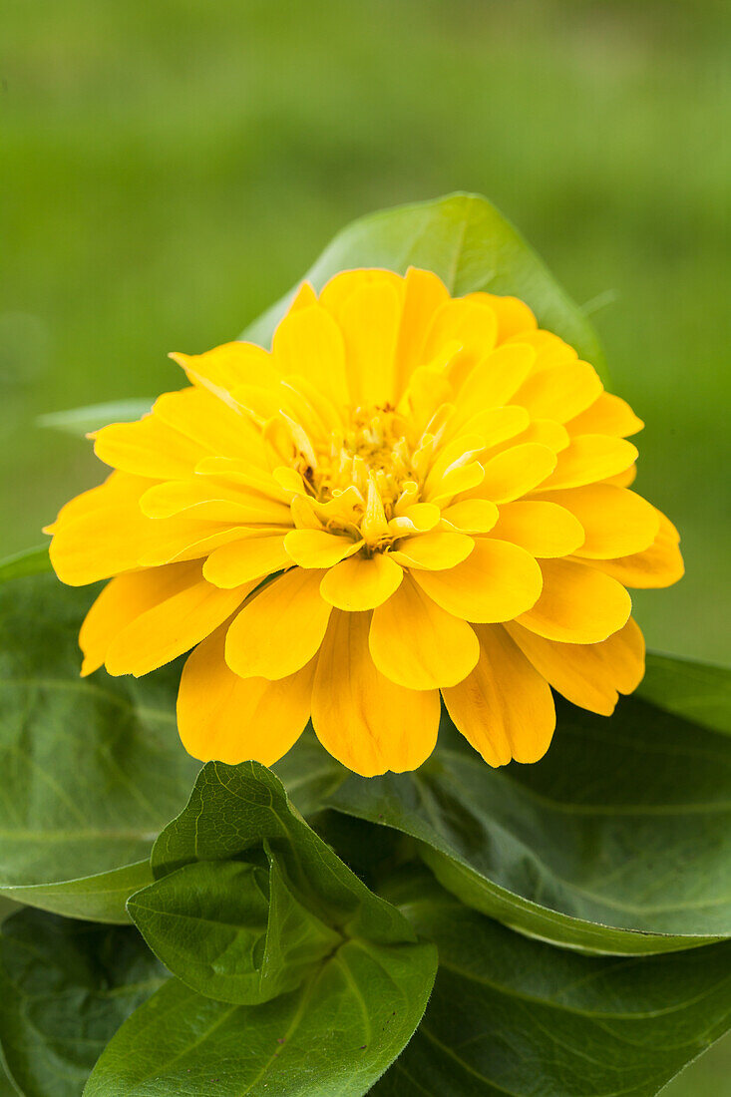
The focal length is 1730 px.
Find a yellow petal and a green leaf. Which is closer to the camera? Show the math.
Yellow petal: pixel (369, 706), depth: about 20.7 cm
Green leaf: pixel (452, 256), depth: about 26.6 cm
Comparison: 20.7 < 26.6
Closer: yellow petal
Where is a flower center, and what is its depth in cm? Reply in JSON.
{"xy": [363, 475], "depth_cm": 23.2}
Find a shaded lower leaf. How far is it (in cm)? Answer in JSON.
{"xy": [255, 895], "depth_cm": 21.9}
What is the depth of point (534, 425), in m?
0.222
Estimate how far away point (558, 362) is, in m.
0.229
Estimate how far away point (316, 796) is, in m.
0.225
